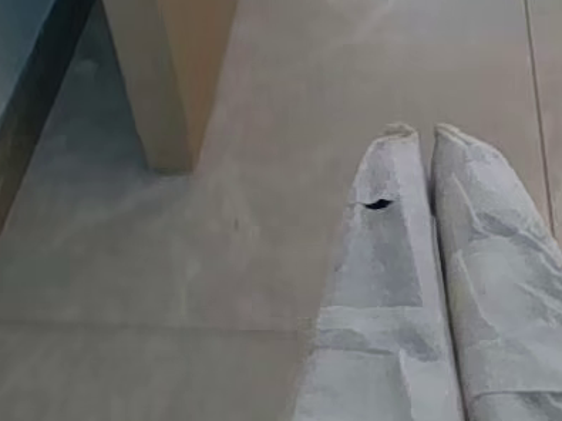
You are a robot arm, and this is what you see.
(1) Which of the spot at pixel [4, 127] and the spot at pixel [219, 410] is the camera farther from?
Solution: spot at pixel [4, 127]
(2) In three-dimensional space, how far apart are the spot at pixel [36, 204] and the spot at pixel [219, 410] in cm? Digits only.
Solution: 35.0
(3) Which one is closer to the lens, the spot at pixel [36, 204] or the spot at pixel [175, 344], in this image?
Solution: spot at pixel [175, 344]
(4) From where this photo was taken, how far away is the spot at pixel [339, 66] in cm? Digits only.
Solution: 119.1
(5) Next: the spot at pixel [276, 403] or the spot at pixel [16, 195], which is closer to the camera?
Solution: spot at pixel [276, 403]
